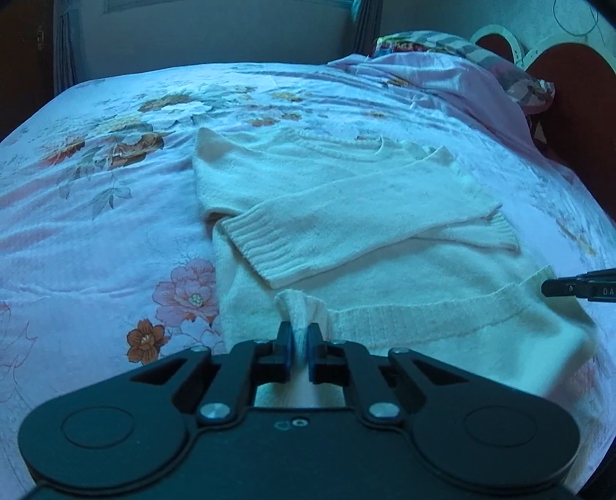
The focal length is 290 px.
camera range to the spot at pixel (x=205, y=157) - 302 mm.
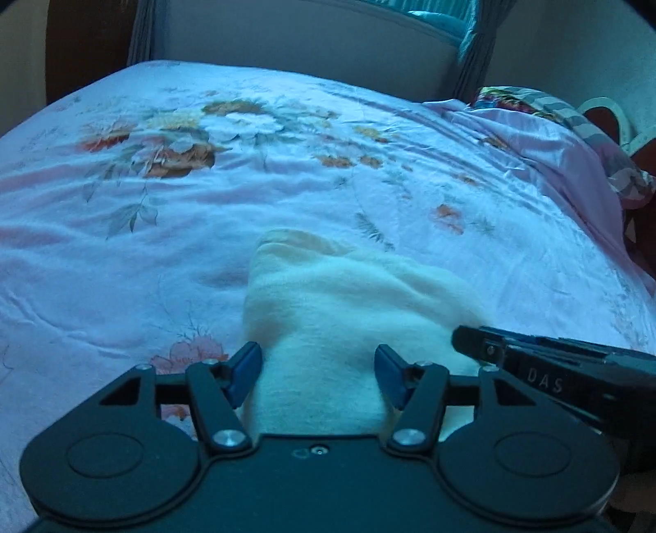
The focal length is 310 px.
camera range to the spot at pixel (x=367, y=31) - 1299 mm.
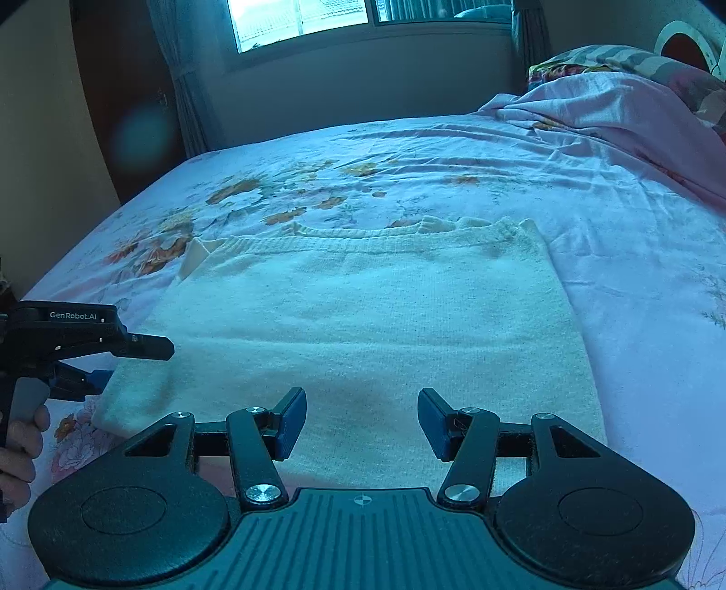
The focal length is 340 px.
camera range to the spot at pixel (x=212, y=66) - 1448 mm.
